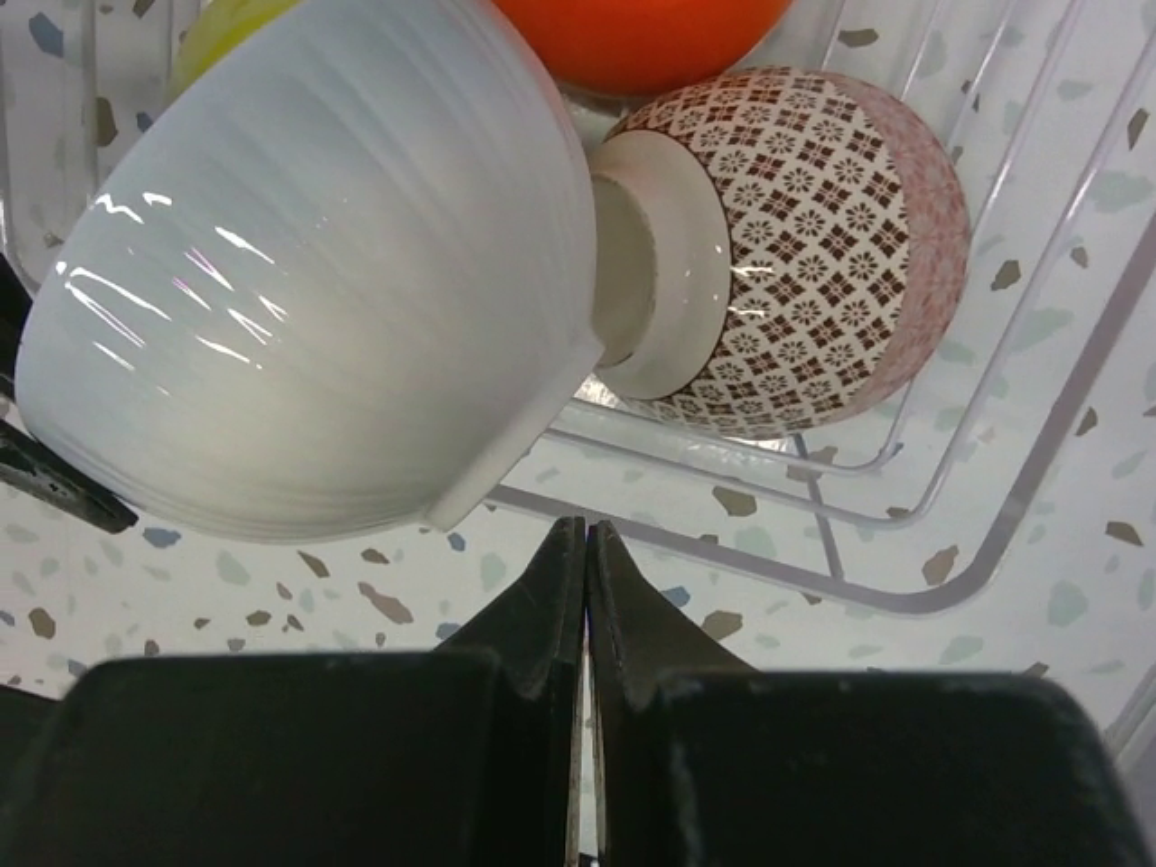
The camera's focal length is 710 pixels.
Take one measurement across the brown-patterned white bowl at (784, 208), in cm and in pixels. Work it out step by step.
Physical span ≈ 10.3 cm
Edges: (777, 67), (786, 432)
Span in pixels = sqrt((786 - 777)^2 + (432 - 67)^2) = 365 px
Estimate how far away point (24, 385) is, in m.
0.10
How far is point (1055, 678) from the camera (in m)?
0.32
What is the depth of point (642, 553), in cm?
32.1
